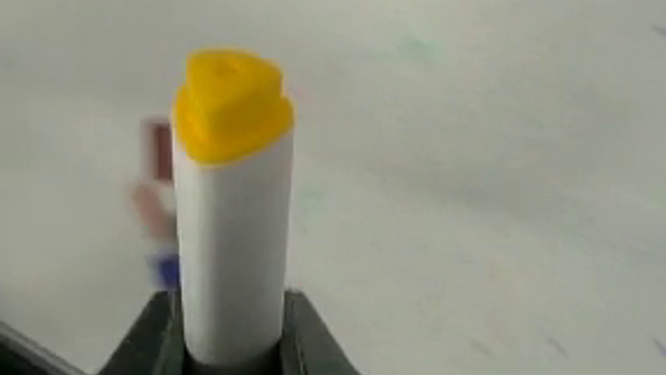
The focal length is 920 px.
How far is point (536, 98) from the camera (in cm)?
32.9
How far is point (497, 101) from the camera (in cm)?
33.9
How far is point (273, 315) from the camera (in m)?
0.11
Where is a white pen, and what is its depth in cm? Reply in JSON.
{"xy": [231, 115], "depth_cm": 9.3}
